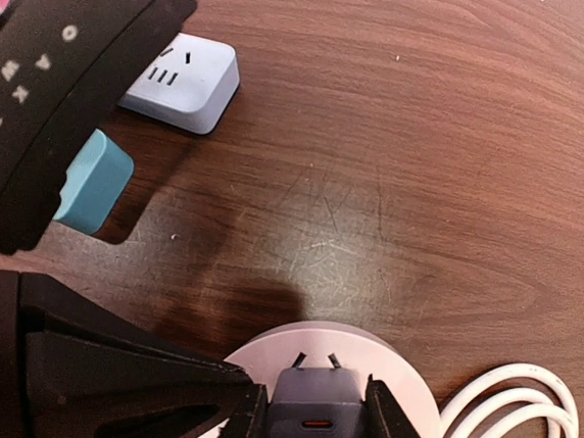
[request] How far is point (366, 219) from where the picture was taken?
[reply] About 165 mm.
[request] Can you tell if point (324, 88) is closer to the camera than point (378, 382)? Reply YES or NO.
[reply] NO
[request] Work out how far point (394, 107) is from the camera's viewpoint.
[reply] Roughly 179 mm.
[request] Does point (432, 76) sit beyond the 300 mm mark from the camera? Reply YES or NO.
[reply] NO
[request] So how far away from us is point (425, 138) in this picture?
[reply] Roughly 174 mm.
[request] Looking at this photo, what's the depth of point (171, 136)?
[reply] Roughly 177 mm from the viewpoint.
